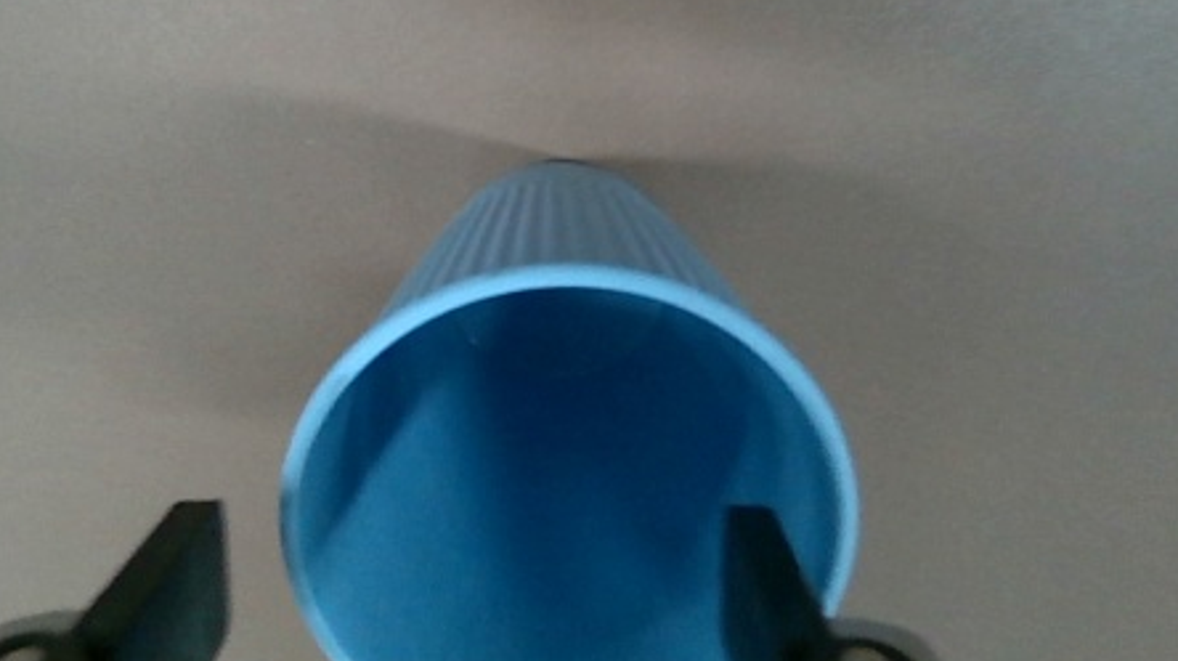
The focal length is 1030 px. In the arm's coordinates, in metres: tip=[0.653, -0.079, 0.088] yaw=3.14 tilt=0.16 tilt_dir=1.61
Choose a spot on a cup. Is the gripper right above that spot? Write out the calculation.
Cup: pixel (569, 513)
Going straight down, the gripper lands at: (482, 456)
Gap right in the image ≈ 0.016 m
Gap up in the image ≈ -0.009 m
Image right, in the arm's axes = (cos(yaw), sin(yaw)) = (cos(3.14), sin(3.14)) = (-1.000, 0.002)
Image up, in the arm's axes = (-sin(yaw), cos(yaw)) = (-0.002, -1.000)
Move = gap right × image right + gap up × image up = 0.016 × (-1.000, 0.002) + (-0.009) × (-0.002, -1.000) = (-0.016, 0.009) m
Target = tip + move = (0.653, -0.079) + (-0.016, 0.009) = (0.637, -0.070) m
Distance to move = √((-0.016)² + 0.009²) = 0.018 m
Lined up (within 0.02 m)? 0.018 < 0.02, so yes
